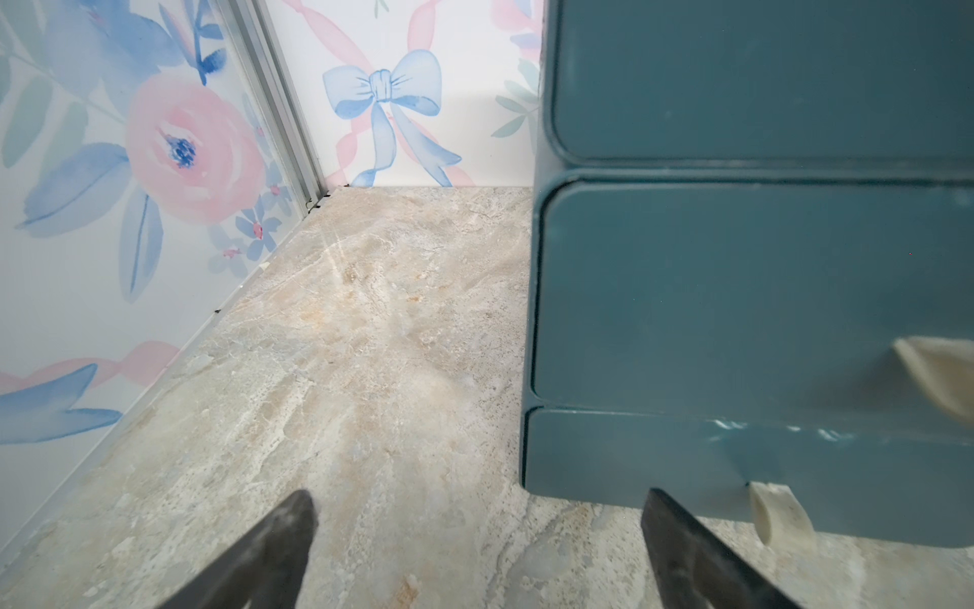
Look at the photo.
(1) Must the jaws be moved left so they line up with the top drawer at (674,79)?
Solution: No.
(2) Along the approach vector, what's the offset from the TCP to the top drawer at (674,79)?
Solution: 0.6 in along the approach axis.
